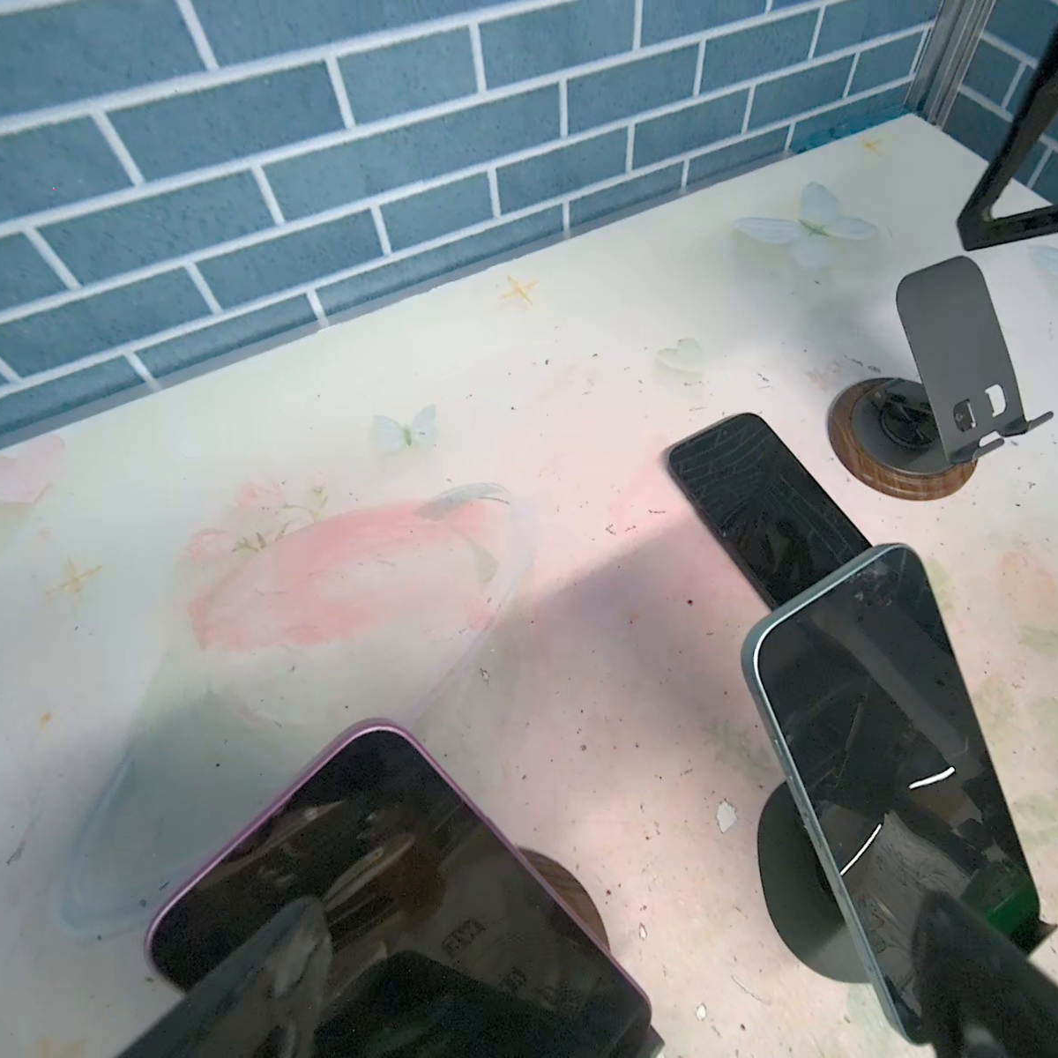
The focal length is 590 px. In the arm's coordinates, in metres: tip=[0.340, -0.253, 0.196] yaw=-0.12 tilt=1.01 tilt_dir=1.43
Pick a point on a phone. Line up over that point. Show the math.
Phone: at (853, 670)
Where the gripper would land: (596, 943)
Offset right in the image ~ 0.078 m
Offset up in the image ~ 0.066 m
Image right, in the arm's axes = (cos(yaw), sin(yaw)) = (cos(-0.12), sin(-0.12)) = (0.993, -0.120)
Image up, in the arm's axes = (-sin(yaw), cos(yaw)) = (0.120, 0.993)
Move = offset right * image right + offset up * image up = 0.078 * (0.993, -0.120) + 0.066 * (0.120, 0.993) = (0.085, 0.056) m
Target = tip + move = (0.340, -0.253) + (0.085, 0.056) = (0.425, -0.197) m
Length of the move = sqrt(0.085**2 + 0.056**2) = 0.102 m
Lined up before moving (within 0.02 m)? 0.102 >= 0.02, so no
